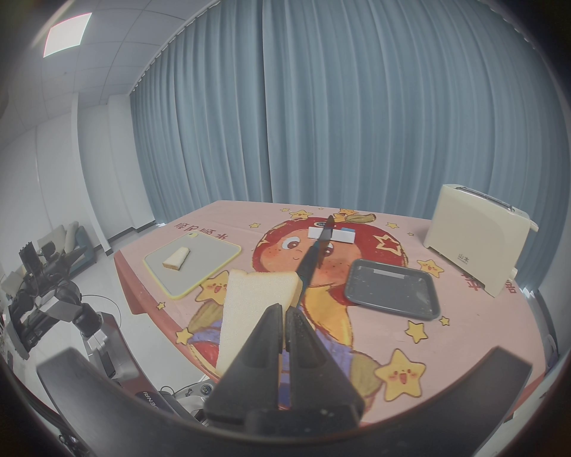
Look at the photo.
[request] How far from the camera would you say the slice near (255, 307) is? Roughly is fine. Tell me briefly.
[reply] The depth of the slice near (255, 307) is 9 cm.
[request] Quick one: depth of the plate near (393, 288)? Roughly is fine. Tell me briefly.
[reply] The distance from the camera to the plate near (393, 288) is 22 cm.
[request] What depth does the camera see the point at (400, 167) at? Roughly is fine. Tell me briefly.
[reply] Seen from the camera, the point at (400, 167) lies at a depth of 78 cm.
